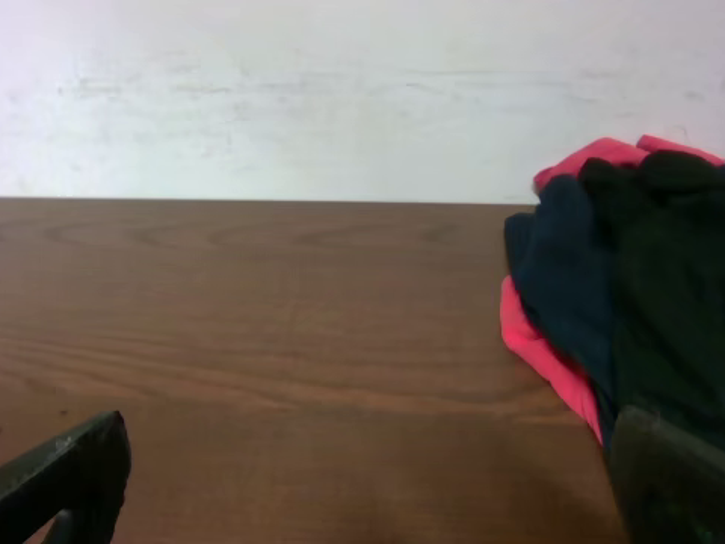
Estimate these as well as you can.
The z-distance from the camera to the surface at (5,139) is 0.638 meters.
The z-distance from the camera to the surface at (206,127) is 0.598 meters.
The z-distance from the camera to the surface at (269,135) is 0.594 meters.
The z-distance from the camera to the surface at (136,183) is 0.648 meters.
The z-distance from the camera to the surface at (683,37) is 0.492 meters.
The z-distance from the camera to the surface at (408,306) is 0.424 meters.
